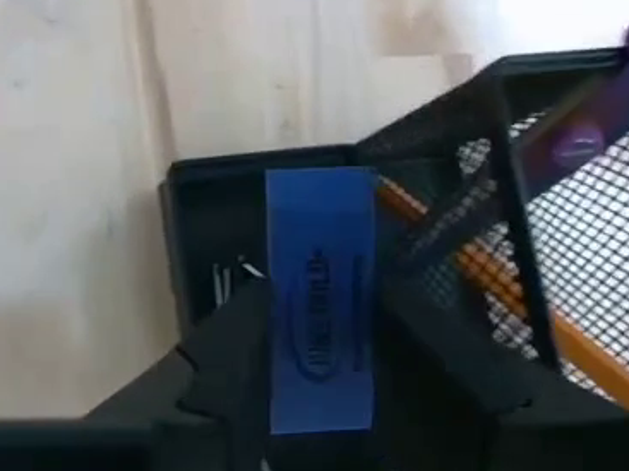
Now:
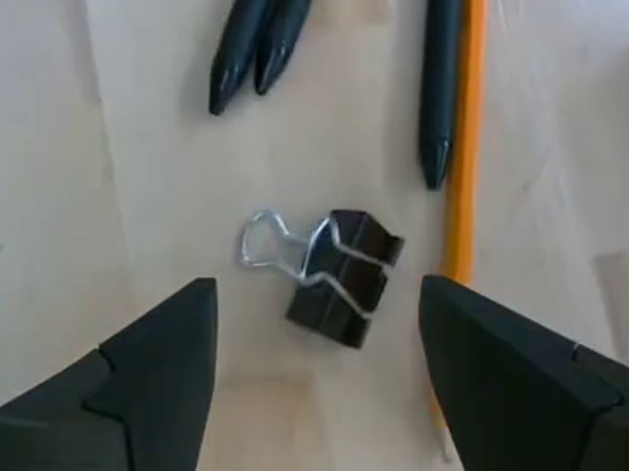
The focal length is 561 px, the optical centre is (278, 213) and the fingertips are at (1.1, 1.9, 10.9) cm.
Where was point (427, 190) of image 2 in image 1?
out of view
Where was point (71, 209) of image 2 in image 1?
out of view
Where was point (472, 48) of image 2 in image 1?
out of view
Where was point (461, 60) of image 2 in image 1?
out of view
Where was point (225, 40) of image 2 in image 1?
out of view
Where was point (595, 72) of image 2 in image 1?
[44, 251]
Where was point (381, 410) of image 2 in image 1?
out of view
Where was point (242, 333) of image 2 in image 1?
out of view
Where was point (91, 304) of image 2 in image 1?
out of view
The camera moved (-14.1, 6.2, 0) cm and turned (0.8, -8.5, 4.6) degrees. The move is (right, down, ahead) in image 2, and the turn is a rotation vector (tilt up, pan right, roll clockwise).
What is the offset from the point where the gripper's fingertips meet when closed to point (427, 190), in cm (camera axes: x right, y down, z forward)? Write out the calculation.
Same point in image 1: out of view, so can't triangulate
Depth ≈ 15.9 cm
Right of the camera = (x - centre x) × depth / focal length = (427 - 278) × 15.9 / 561 = 4.2 cm
Down from the camera = (y - centre y) × depth / focal length = (190 - 213) × 15.9 / 561 = -0.7 cm
From the fingertips = (right, down, depth) - fingertips = (4.2, -0.7, 15.9) - (1.1, 1.9, 10.9) = (3.1, -2.6, 5.0) cm
Between the fingers? no
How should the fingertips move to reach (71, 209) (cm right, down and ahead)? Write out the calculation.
Same point in image 1: out of view, so can't triangulate
Depth ≈ 14.6 cm
Right of the camera = (x - centre x) × depth / focal length = (71 - 278) × 14.6 / 561 = -5.4 cm
Down from the camera = (y - centre y) × depth / focal length = (209 - 213) × 14.6 / 561 = -0.1 cm
From the fingertips = (right, down, depth) - fingertips = (-5.4, -0.1, 14.6) - (1.1, 1.9, 10.9) = (-6.5, -2.0, 3.7) cm
Between the fingers? no
